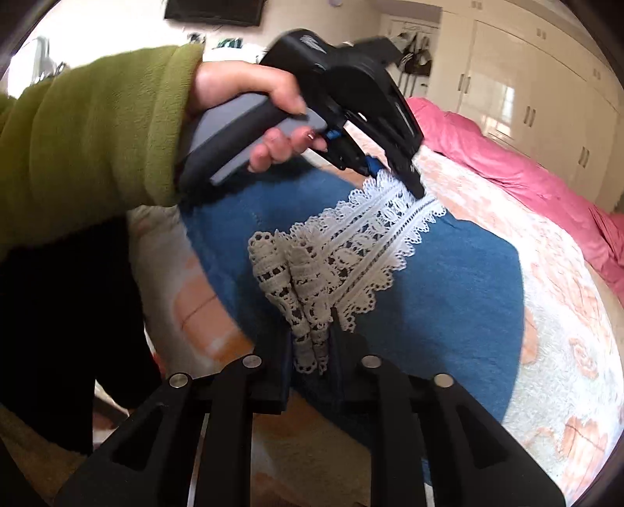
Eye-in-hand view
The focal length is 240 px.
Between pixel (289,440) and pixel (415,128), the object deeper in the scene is pixel (415,128).
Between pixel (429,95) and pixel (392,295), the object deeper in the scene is pixel (429,95).
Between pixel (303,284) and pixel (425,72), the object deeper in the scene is pixel (425,72).
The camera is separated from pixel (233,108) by 12 cm.
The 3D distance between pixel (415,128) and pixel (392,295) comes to 12 cm.
